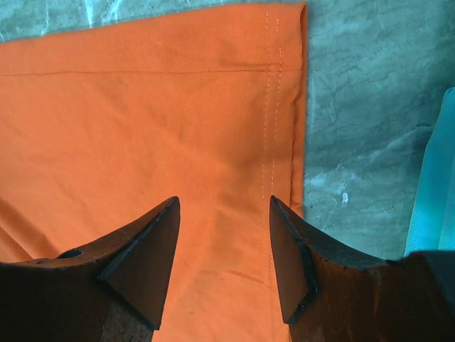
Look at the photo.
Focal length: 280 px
The TCP must translate sideways to align with the cloth @ (x=125, y=117), by seven centimetres left.
The approach depth from the fingertips to the cloth @ (x=125, y=117) is about seven centimetres.
